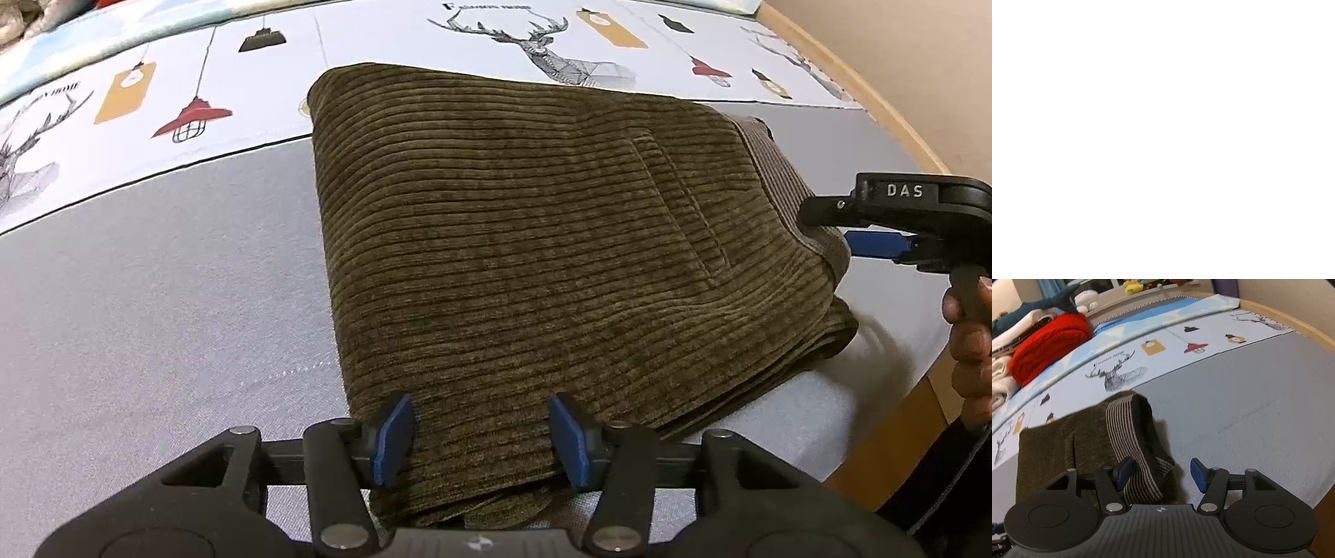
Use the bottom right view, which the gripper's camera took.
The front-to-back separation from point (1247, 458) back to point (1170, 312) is 21.2 in.
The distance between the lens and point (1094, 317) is 41.3 in.
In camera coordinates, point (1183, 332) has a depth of 20.0 in.
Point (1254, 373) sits 11.7 in from the camera.
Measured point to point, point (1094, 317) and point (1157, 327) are 33.7 in apart.
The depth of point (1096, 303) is 39.3 in.
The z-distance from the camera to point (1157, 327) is 23.4 in.
